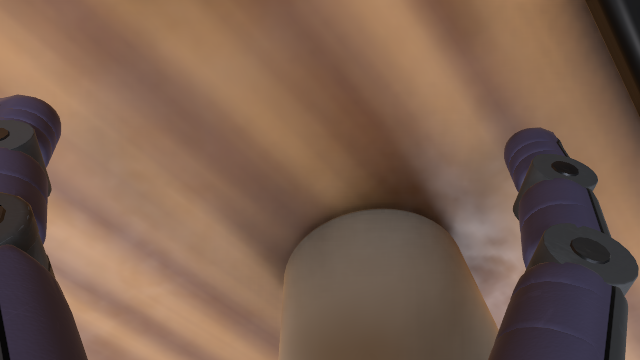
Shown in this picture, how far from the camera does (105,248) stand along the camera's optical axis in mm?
199

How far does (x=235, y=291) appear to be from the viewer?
0.219 m

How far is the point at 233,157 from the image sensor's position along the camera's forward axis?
176 millimetres

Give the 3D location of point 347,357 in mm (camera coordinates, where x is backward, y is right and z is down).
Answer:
(-134, 8, 53)

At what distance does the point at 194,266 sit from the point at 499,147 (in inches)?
5.63

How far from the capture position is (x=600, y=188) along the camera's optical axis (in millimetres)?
193

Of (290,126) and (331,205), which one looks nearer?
(290,126)

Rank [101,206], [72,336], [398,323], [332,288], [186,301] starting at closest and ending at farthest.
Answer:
[72,336], [398,323], [332,288], [101,206], [186,301]

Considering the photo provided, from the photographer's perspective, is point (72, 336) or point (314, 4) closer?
point (72, 336)

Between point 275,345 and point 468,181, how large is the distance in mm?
136

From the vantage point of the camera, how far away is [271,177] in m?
0.182

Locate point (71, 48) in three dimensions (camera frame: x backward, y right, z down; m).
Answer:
(-0.149, -0.083, -0.044)

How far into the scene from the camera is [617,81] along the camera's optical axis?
16.5 cm

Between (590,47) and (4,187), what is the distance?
178mm

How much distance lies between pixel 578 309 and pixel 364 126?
0.108m

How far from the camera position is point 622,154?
0.183 metres

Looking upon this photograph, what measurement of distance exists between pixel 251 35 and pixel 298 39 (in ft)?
0.051

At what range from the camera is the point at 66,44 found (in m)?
0.148

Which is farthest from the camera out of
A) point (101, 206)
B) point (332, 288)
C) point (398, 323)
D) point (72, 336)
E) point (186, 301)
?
point (186, 301)

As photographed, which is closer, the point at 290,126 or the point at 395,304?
the point at 395,304

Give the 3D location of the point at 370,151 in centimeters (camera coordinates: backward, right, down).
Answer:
(-17.7, 2.0, -1.1)

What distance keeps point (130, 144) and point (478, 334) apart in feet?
0.460

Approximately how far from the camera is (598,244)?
9.0cm
